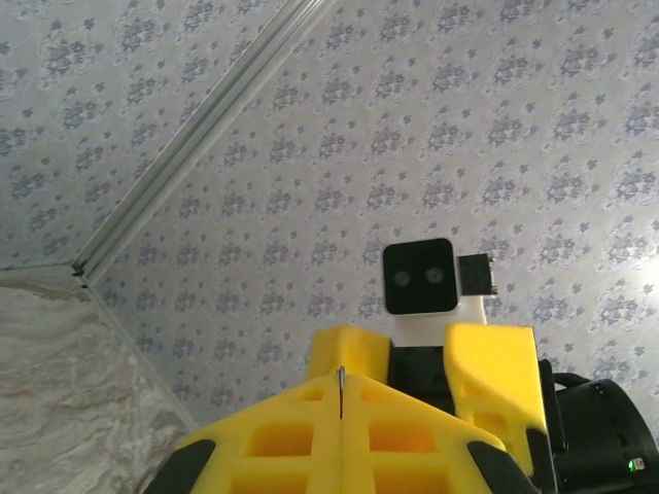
- the camera and the spot at pixel (623, 74) less than 34 centimeters apart?
- No.
- i need the depth for the spot at pixel (493, 304)
Round it.
- Measured from the camera, the spot at pixel (493, 304) is 60 centimeters away.
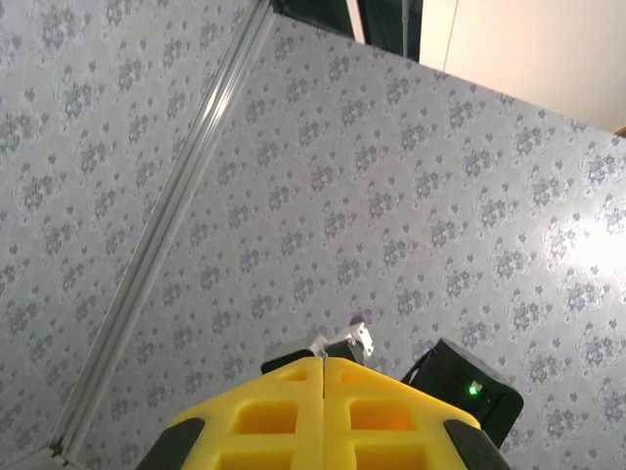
- the camera and the spot at pixel (174, 316) less than 100 centimeters apart?
- Yes.
- i need the depth for the spot at pixel (533, 427)
Round it.
- Measured from the camera, the spot at pixel (533, 427) is 61 centimeters away.
